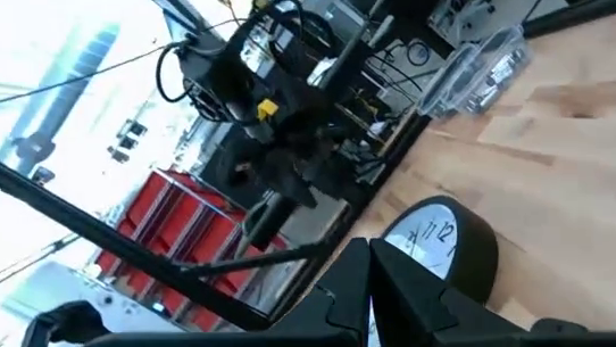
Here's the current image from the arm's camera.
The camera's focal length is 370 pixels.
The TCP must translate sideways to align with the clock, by 3.7 in to the right.
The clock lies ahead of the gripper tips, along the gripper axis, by 9.5 in.
